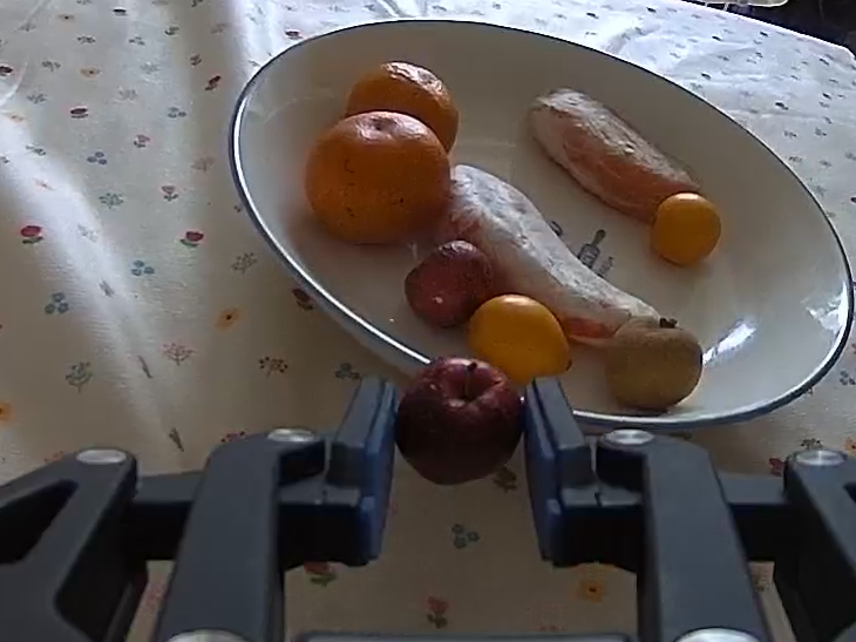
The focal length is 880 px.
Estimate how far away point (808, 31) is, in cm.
121.4
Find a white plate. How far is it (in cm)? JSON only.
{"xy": [768, 306], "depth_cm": 28.5}
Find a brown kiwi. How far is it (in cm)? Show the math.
Location: (651, 364)
Opposite edges: (605, 370), (703, 362)
Size in the image = sqrt((703 - 605)^2 + (370 - 362)^2) = 98 px
Physical size ≈ 2.8 cm
Distance = focal length * physical size / size in the image = 880 * 2.8 / 98 = 25.1 cm
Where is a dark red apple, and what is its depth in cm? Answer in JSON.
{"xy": [456, 427], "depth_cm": 13.2}
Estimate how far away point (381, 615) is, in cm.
18.3
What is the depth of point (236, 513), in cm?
8.0
